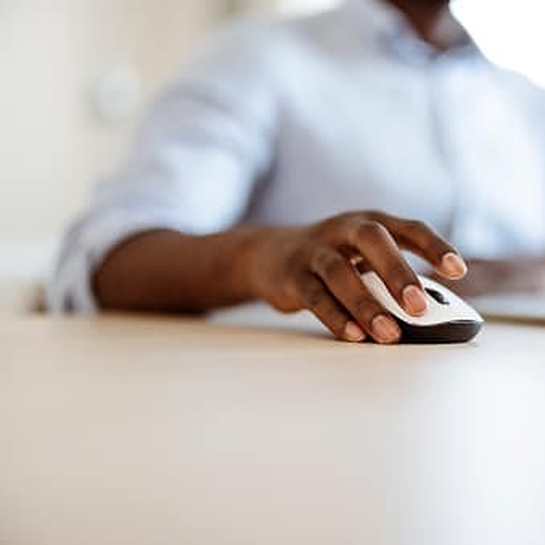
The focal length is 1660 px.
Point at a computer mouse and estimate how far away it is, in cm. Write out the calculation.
Pixel: (436, 317)
Opposite edges: (364, 283), (479, 331)
Size in the image = sqrt((479 - 364)**2 + (331 - 283)**2) = 125 px
Physical size ~ 8.5 cm
Depth = focal length * physical size / size in the image = 1660 * 8.5 / 125 = 112.9 cm
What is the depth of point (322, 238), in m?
1.185
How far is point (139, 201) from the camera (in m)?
1.591
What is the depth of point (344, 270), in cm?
113.9
